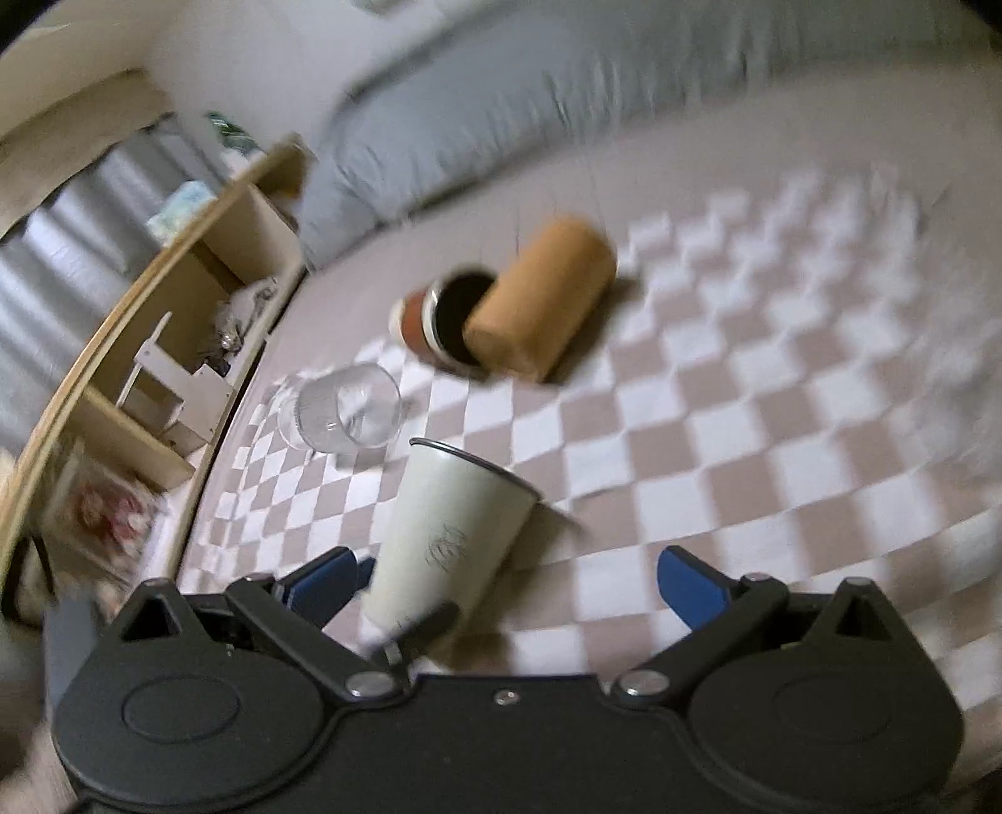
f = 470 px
Measured across, the cup @ (461, 510) comes to 6.2 centimeters.
Between the cup @ (461, 510) and the grey duvet @ (533, 74), the object deeper in the scene is the grey duvet.
The direct distance between the grey duvet @ (533, 74) and the cup @ (461, 510) works out to 89.3 centimeters.
